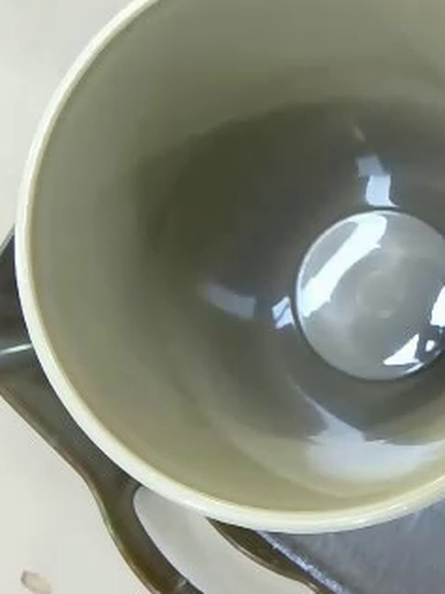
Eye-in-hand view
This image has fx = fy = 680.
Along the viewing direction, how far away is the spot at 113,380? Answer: 103 mm
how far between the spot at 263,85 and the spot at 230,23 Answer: 17 mm
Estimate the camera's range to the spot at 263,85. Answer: 119 mm
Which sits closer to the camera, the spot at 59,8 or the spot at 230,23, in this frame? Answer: the spot at 230,23
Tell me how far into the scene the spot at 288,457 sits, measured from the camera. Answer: 113 mm
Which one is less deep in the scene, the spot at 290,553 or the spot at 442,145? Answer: the spot at 442,145
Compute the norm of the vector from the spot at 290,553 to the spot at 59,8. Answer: 265 mm
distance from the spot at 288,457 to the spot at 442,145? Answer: 67 mm
